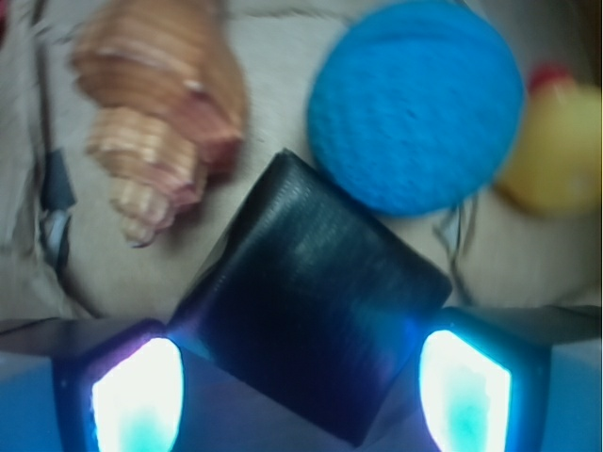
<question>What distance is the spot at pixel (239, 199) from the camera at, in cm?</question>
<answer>Approximately 7.6 cm.</answer>
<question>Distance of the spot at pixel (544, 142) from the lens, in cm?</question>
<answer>Approximately 6.4 cm.</answer>
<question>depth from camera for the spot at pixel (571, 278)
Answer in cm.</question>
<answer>Approximately 8.6 cm.</answer>
